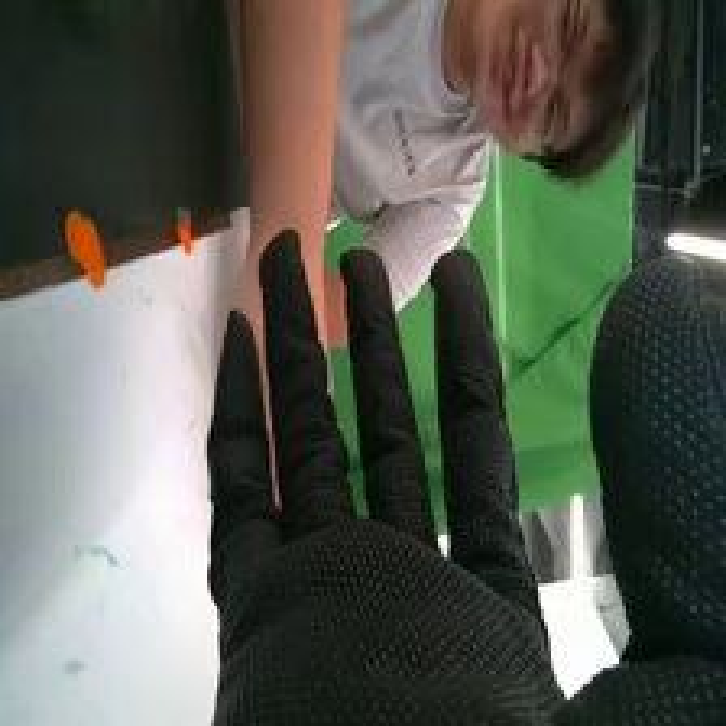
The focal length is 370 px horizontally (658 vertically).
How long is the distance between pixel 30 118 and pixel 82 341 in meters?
0.052

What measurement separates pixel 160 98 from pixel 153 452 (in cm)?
12.3

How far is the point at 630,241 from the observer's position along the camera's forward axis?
4.341 ft

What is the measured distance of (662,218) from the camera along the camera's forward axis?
89.79 inches

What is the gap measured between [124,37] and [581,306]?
1497 millimetres

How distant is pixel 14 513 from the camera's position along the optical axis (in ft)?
0.423

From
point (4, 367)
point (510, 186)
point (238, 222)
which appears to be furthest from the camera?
point (510, 186)

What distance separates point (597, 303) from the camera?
4.457 feet

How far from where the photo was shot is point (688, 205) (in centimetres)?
215.6

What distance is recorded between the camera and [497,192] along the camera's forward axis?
1342 millimetres

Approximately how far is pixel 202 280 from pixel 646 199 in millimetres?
2821

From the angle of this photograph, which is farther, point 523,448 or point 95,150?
point 523,448

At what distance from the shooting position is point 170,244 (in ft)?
0.740

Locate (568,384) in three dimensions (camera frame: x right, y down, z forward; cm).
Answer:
(77.8, 5.1, 140.3)

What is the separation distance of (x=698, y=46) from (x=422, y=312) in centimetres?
201.8

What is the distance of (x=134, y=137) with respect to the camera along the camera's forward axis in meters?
0.200

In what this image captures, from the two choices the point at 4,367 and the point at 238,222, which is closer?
the point at 4,367

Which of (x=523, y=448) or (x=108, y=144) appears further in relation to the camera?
(x=523, y=448)

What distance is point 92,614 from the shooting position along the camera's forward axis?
0.510 ft

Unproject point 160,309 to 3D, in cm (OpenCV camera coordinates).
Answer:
(-12.0, -1.7, 21.2)

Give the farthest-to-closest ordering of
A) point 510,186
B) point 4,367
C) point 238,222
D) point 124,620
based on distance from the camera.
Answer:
point 510,186, point 238,222, point 124,620, point 4,367

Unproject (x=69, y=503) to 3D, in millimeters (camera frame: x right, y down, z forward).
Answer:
(-122, 33, 149)
